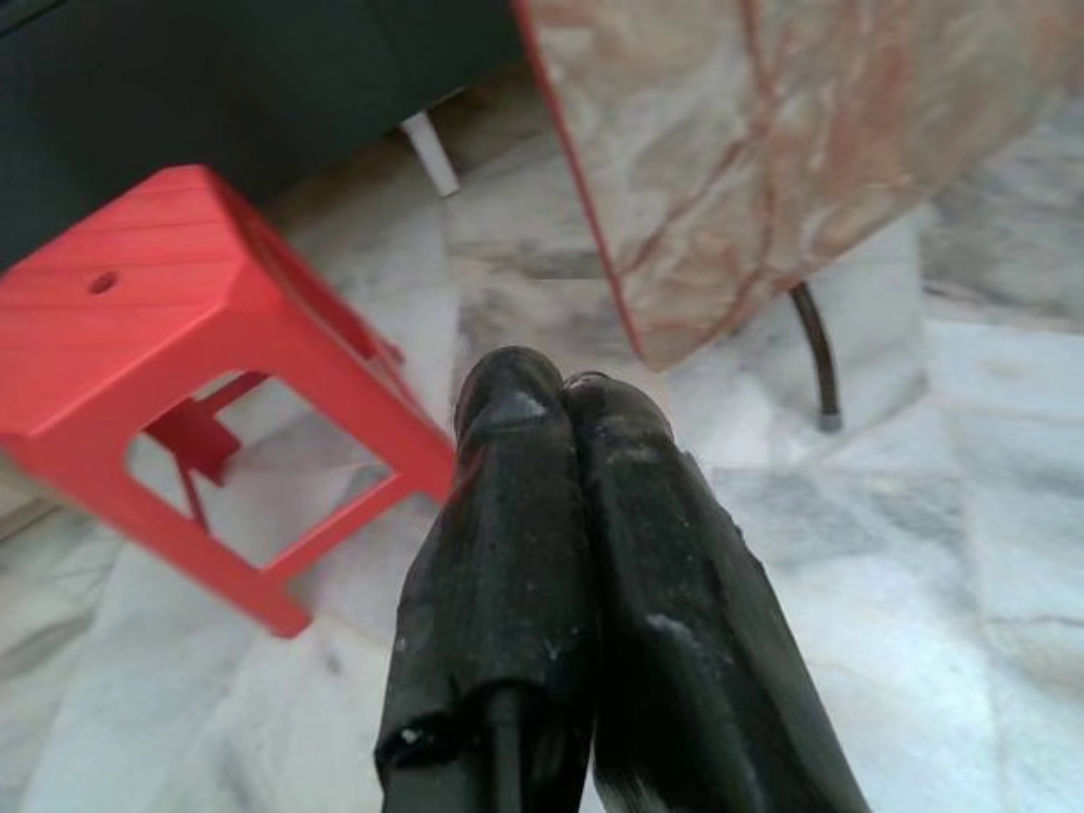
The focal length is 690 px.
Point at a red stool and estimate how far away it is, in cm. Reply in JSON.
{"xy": [168, 322], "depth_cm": 58.7}
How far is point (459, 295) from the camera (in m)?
1.13
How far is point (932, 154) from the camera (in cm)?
62.7
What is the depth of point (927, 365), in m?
0.83
